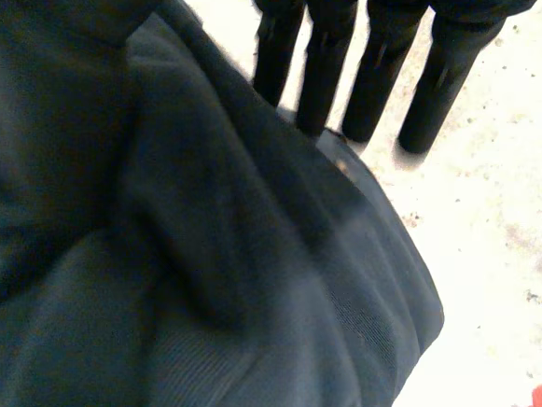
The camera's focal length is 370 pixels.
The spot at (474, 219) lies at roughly 22.5 in from the camera.
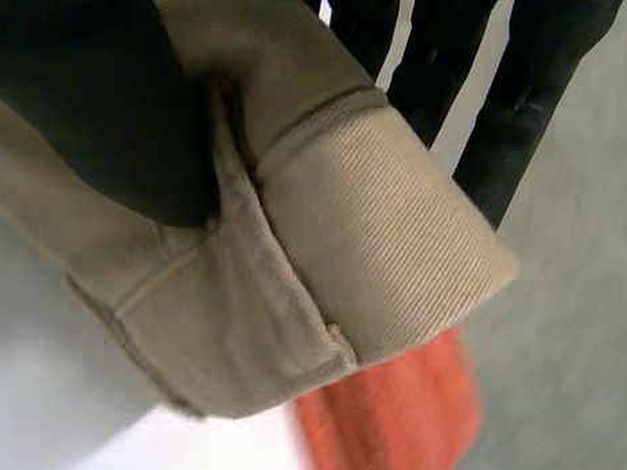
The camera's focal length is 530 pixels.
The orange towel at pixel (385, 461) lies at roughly 10.9 in from the camera.
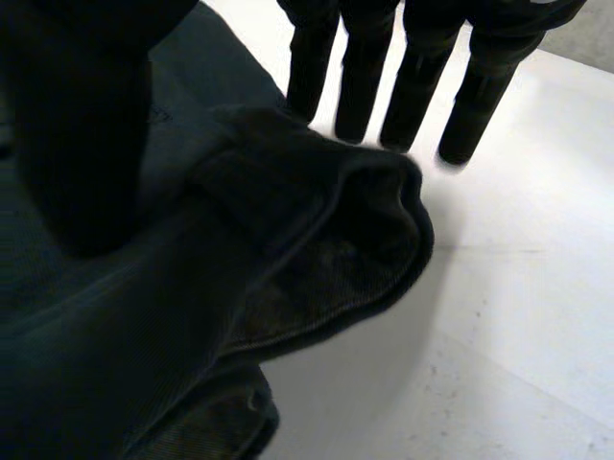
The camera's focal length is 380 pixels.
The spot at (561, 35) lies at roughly 19.3 in from the camera.
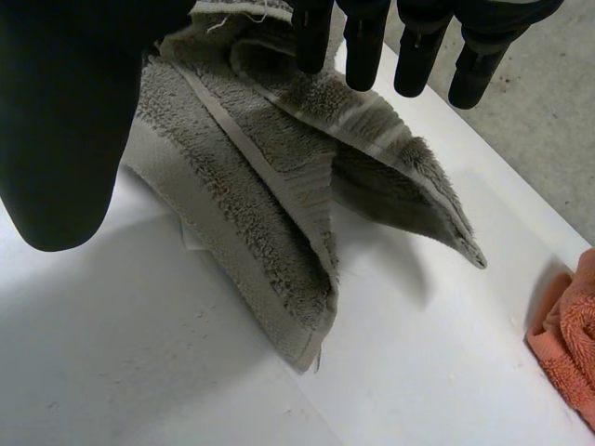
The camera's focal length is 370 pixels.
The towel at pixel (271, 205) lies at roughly 6.5 in from the camera.
